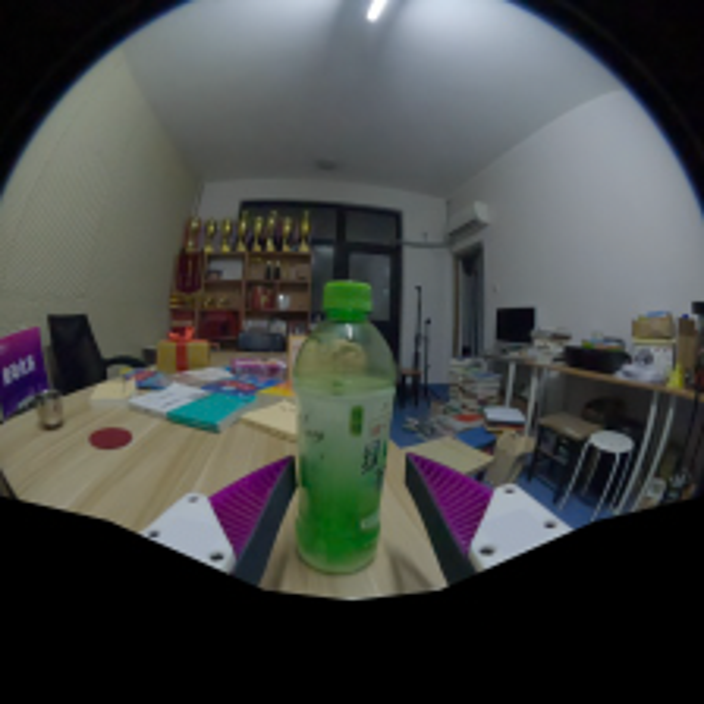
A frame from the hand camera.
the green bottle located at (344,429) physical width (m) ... 0.047
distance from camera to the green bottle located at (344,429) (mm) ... 133
